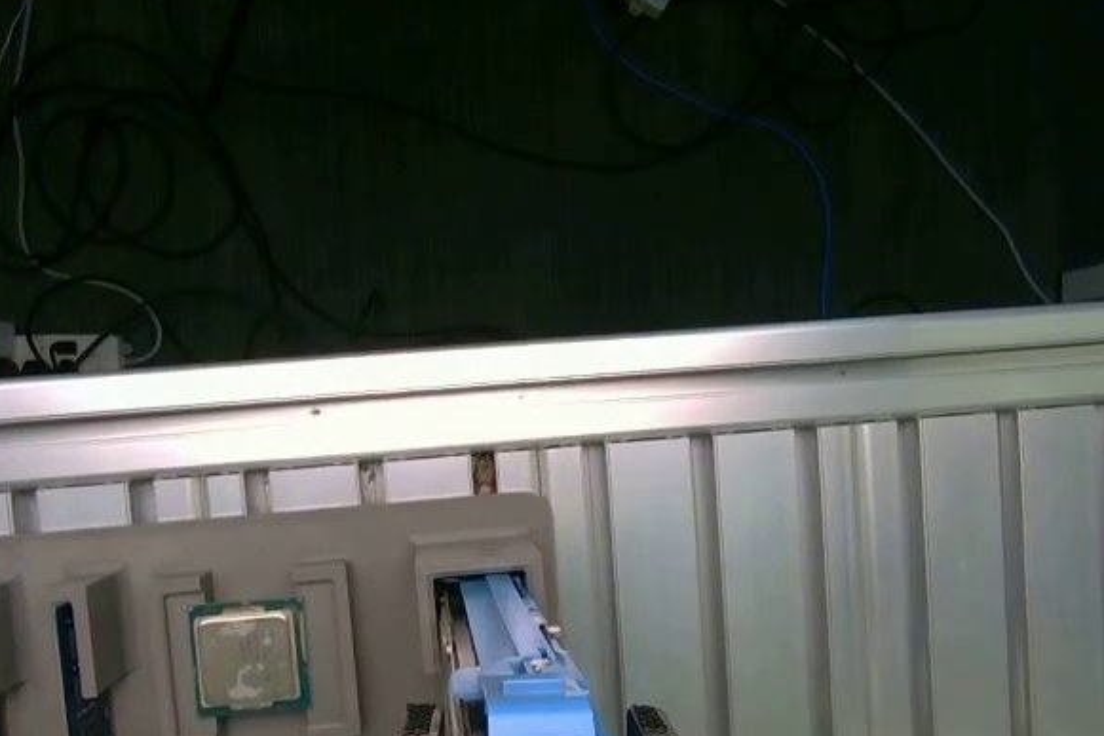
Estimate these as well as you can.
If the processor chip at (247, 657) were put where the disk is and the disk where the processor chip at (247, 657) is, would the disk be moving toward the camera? no
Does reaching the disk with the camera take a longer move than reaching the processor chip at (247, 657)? no
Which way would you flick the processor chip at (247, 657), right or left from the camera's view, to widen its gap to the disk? left
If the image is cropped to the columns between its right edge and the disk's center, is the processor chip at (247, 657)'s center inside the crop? no
